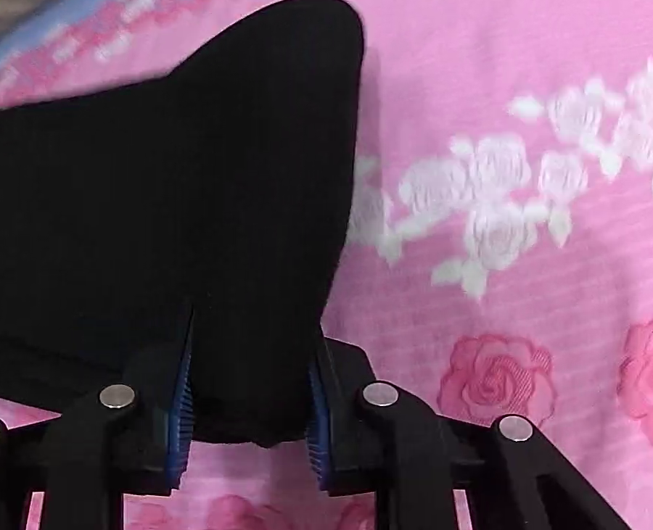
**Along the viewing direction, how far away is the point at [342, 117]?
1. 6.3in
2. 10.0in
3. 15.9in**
1

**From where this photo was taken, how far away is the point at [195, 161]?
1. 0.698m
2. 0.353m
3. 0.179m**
3

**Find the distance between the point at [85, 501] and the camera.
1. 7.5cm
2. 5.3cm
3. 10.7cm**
2

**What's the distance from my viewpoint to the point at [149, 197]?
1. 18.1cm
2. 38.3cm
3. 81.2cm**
1

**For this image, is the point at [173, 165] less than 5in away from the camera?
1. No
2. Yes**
1

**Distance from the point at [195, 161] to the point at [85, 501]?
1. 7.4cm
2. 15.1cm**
2

